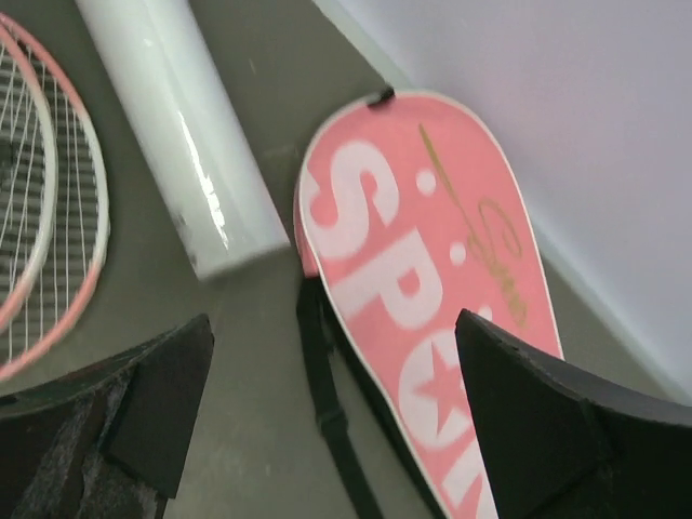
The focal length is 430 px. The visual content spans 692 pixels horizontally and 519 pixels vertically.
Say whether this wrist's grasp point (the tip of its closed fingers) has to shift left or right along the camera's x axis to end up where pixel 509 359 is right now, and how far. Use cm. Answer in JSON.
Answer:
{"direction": "right", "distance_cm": 4.4}

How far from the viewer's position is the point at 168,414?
109 millimetres

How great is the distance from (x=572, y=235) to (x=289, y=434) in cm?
36.5

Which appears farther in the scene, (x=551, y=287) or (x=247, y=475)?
(x=551, y=287)

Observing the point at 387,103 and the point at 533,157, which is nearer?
the point at 387,103

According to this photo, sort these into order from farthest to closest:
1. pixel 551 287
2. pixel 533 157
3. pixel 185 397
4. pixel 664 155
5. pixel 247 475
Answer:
pixel 551 287 → pixel 533 157 → pixel 664 155 → pixel 247 475 → pixel 185 397

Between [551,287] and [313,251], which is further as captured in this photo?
[551,287]

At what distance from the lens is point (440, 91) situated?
41.0cm

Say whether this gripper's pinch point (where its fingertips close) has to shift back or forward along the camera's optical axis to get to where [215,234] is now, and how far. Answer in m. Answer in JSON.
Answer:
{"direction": "forward", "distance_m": 0.101}

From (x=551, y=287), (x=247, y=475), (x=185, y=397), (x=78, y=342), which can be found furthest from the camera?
(x=551, y=287)

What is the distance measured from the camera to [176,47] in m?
0.249

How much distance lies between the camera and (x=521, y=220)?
41.9 centimetres

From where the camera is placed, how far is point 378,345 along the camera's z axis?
13.28 inches

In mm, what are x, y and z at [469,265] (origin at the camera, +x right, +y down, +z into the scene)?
(114, 2, 391)

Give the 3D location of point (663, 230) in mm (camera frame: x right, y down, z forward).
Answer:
(299, -30, 394)

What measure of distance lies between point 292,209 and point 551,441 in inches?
10.89

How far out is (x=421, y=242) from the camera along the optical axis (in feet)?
1.201

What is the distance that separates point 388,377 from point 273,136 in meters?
0.212

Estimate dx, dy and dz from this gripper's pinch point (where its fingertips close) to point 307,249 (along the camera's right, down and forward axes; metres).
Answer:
(-0.025, -0.031, 0.170)

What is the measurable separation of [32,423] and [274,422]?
268mm

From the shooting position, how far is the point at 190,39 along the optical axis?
0.840 ft

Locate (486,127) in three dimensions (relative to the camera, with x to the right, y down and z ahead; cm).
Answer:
(13.5, -13.1, 40.7)

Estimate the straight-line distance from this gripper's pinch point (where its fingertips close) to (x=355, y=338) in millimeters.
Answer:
183

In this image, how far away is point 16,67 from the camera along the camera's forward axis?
0.258m

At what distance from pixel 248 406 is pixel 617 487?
27.4 cm

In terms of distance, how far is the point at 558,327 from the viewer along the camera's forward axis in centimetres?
46.6

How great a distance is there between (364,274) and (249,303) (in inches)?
3.62
